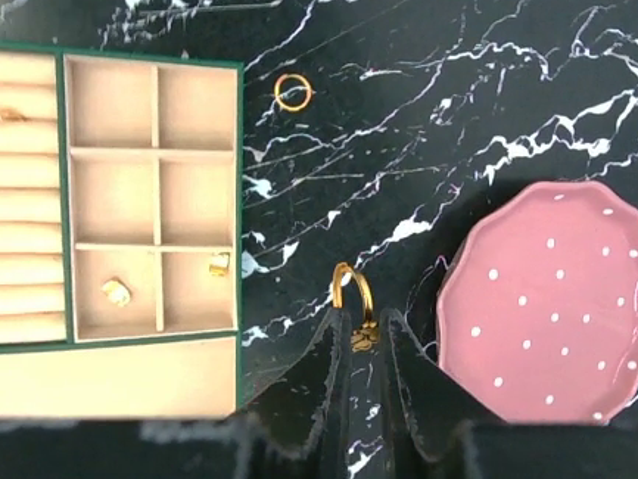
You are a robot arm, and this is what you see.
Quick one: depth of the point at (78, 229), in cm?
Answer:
approximately 31.0 centimetres
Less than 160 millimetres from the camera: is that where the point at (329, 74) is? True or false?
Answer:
false
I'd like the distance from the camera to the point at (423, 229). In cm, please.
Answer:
approximately 37.8 centimetres
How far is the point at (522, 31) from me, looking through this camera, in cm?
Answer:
approximately 37.9 centimetres
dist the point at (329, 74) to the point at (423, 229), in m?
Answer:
approximately 0.116 metres
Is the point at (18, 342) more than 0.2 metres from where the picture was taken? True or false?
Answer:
true
